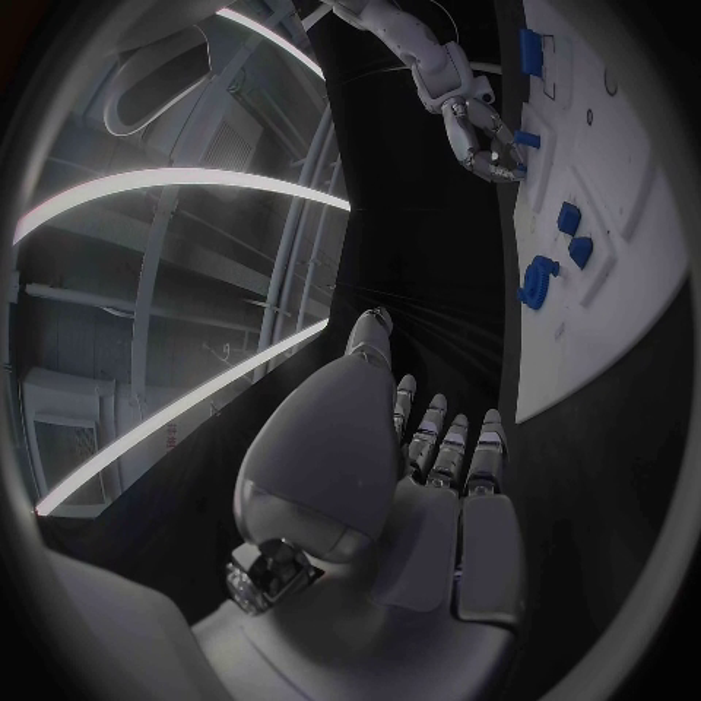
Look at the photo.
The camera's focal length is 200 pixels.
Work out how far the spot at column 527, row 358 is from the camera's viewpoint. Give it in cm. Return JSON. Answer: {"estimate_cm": 19.4}
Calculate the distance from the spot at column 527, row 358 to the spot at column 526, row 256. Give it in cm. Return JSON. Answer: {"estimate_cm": 13.3}
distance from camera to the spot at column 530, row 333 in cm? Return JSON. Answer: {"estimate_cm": 19.3}
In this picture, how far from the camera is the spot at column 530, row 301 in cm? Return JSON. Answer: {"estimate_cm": 18.2}
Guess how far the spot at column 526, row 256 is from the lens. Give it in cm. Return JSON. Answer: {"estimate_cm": 22.2}
